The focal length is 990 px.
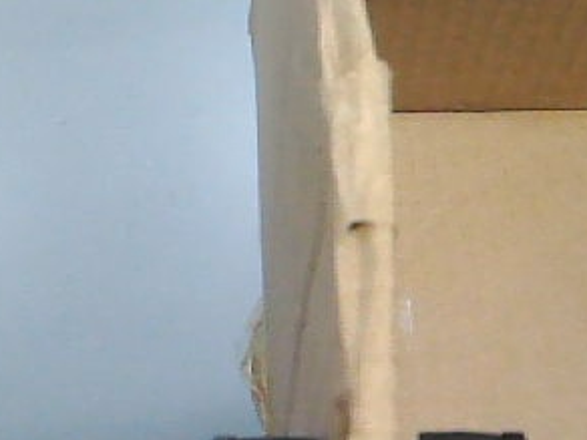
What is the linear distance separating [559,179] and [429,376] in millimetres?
90

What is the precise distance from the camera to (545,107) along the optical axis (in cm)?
35.7

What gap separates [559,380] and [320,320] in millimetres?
216

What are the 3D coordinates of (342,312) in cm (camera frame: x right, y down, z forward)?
(0.5, 0.9, 9.4)

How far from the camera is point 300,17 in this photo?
0.392 feet

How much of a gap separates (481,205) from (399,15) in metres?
0.073

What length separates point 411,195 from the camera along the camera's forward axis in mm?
340

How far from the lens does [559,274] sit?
324 millimetres

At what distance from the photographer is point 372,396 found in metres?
0.090

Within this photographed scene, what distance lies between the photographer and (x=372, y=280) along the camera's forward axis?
0.093 m

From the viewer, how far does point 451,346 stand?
1.026 feet

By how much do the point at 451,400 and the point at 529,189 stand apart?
0.084 metres

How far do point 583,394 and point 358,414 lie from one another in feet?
0.758

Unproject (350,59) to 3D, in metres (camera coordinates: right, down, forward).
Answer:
(0.006, -0.017, 0.102)

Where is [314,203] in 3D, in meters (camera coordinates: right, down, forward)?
(0.002, -0.002, 0.113)

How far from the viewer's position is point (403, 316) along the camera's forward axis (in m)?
0.317

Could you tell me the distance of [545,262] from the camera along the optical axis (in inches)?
12.86

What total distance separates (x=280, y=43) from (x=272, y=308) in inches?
2.63
